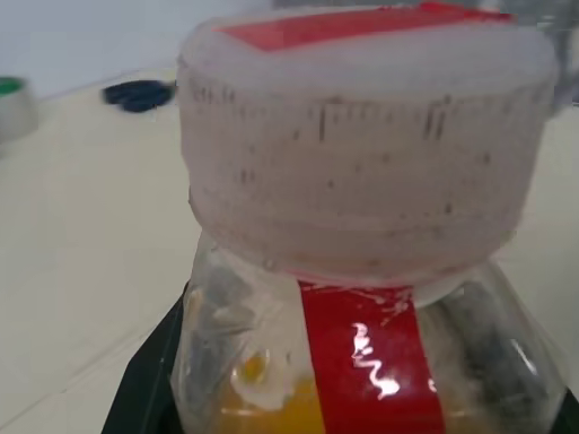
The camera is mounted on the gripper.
In this image, the depth of the spot at 110,103 is roughly 22.6 in.
Between the spot at 147,411 and the spot at 123,346, the greater distance from the camera belongs to the spot at 123,346.
Measured from the camera, the spot at 134,370 is 2.7 in away.
